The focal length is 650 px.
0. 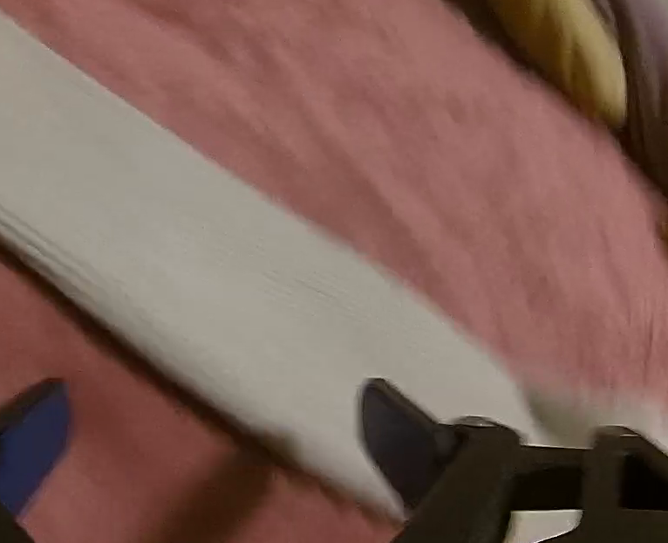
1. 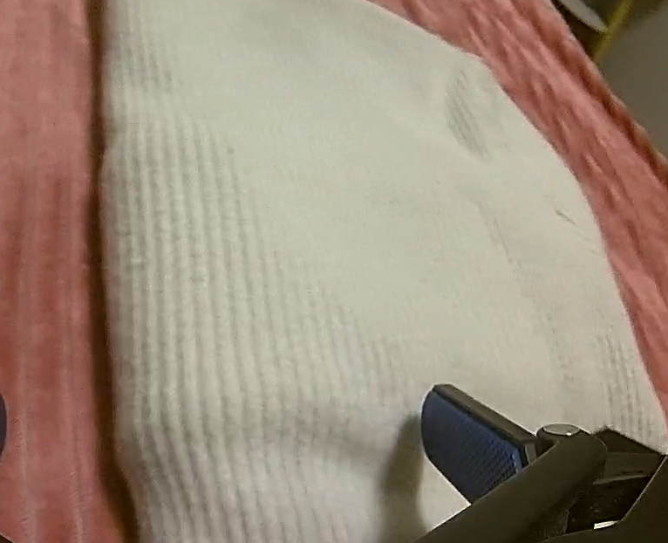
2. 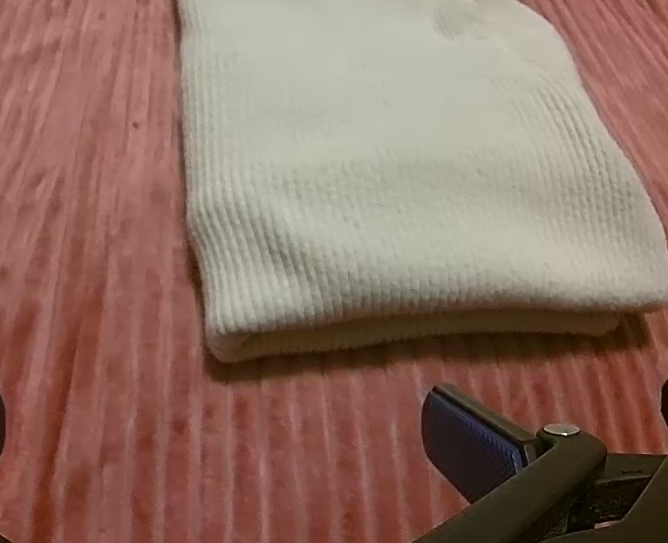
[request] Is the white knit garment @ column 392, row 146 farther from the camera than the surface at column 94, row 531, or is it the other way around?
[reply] The white knit garment @ column 392, row 146
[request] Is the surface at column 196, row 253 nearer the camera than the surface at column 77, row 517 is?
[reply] No
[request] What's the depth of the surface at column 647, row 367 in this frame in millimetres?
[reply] 273mm
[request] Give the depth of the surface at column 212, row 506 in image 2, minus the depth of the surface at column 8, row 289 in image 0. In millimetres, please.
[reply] 76mm
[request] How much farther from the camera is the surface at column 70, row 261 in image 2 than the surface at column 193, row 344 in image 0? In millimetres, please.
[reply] 95mm
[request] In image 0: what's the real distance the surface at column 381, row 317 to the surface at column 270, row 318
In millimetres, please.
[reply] 51mm
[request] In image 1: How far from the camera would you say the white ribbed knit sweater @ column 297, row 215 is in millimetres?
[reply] 188mm
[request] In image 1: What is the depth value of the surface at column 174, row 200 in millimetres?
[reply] 168mm
